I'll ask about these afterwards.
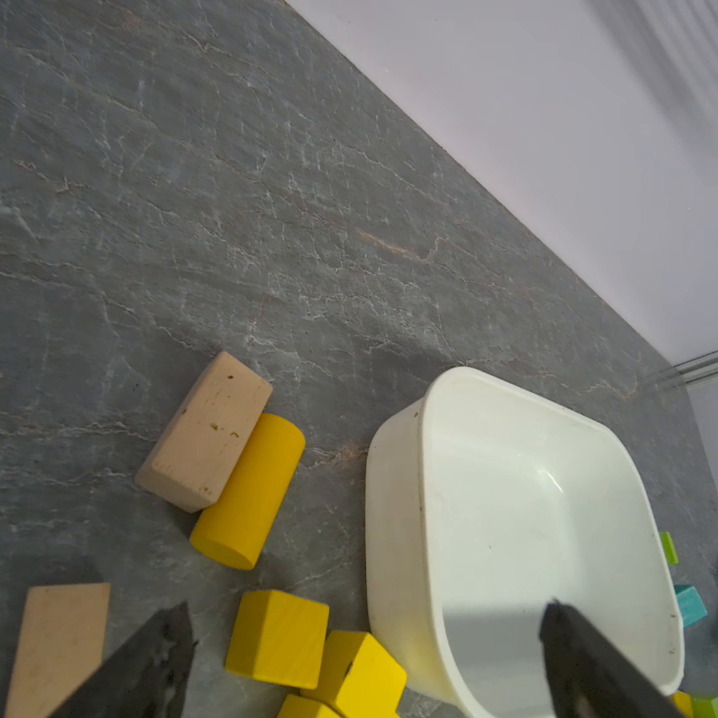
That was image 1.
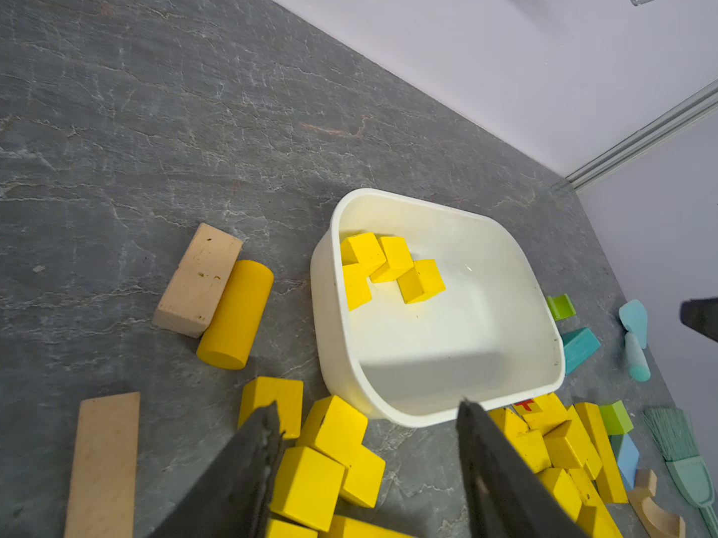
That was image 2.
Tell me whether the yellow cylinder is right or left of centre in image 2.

left

